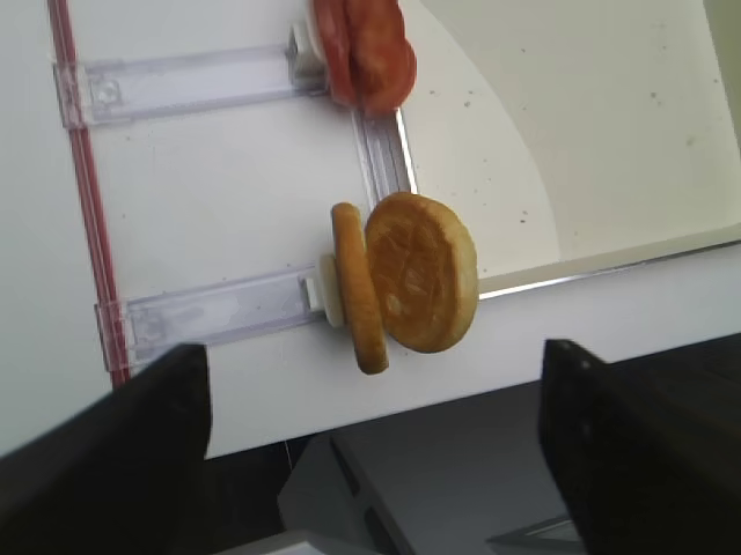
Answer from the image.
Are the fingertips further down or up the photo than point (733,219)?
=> down
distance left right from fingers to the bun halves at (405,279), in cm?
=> right by 1.9 cm
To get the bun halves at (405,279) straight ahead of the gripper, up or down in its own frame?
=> down
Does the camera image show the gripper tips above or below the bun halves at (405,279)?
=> below
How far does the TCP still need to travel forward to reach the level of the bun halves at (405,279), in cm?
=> ~17.9 cm
